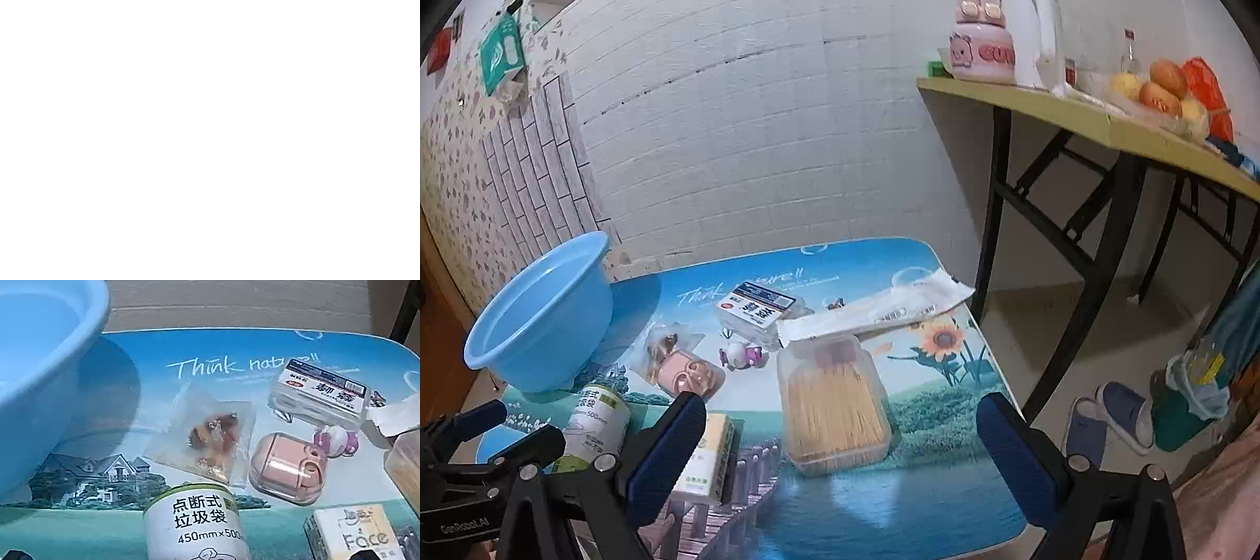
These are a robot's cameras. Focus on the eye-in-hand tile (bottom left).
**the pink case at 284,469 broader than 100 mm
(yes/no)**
No.

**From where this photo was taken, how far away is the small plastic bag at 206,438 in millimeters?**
Roughly 248 mm.

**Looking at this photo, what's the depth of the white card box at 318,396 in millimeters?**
That's 268 mm.

